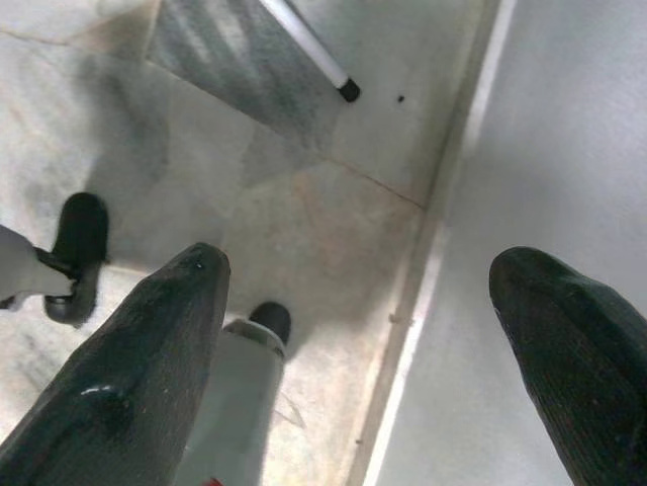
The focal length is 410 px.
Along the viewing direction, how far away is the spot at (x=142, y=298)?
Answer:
Depth: 70 mm.
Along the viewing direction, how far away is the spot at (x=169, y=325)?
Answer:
Depth: 66 mm.
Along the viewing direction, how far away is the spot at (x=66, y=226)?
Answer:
Depth: 601 mm.
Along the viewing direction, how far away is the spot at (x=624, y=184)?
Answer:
Depth: 280 mm.
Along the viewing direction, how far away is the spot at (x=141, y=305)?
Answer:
Depth: 68 mm.
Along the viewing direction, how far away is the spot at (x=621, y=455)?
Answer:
Depth: 61 mm.
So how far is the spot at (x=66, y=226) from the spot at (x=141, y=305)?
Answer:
About 635 mm.
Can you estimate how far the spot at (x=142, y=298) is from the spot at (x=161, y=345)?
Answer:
Straight line: 11 mm.
